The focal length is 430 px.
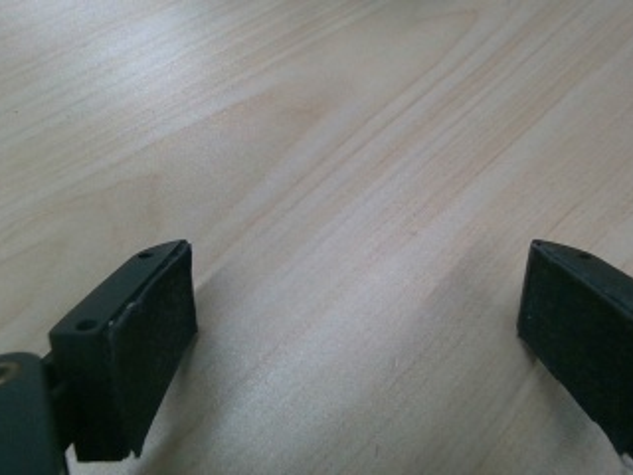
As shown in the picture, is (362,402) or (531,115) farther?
(531,115)

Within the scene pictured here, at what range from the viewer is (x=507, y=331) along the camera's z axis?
106 mm

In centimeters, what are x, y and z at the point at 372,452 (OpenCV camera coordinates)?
(1.2, 4.7, 9.4)

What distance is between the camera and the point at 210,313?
0.108 m

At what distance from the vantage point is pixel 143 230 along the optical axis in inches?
4.66

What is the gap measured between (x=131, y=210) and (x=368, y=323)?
2.89 inches

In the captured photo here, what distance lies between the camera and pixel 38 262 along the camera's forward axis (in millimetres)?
113

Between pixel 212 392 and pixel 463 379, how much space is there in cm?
5.9

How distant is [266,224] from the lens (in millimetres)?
119

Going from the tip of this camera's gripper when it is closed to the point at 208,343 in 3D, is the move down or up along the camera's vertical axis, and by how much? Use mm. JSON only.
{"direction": "down", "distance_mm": 19}

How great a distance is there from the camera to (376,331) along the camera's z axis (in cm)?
10.6

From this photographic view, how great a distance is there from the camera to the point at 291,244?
11.6cm

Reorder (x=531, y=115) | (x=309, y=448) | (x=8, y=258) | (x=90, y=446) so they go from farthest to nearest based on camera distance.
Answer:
(x=531, y=115)
(x=8, y=258)
(x=309, y=448)
(x=90, y=446)

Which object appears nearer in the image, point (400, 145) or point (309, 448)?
point (309, 448)

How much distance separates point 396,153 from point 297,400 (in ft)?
0.249

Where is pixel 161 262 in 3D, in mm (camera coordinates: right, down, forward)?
(-29, 5, 81)

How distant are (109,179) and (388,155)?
0.084 m

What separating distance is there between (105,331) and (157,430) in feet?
0.148

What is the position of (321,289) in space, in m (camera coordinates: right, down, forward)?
(0.001, 0.013, 0.110)

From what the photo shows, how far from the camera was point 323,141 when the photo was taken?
132mm

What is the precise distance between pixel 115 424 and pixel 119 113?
0.347ft

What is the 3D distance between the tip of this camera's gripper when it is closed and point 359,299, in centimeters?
1.0

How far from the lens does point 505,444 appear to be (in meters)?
0.095

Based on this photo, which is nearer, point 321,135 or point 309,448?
point 309,448

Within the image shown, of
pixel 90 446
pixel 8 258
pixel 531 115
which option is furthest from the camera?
pixel 531 115

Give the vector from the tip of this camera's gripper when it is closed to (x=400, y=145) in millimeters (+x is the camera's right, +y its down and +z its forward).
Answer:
(16, -35, 19)

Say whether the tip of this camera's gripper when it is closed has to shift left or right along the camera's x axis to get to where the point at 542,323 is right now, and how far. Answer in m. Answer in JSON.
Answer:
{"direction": "right", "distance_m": 0.035}
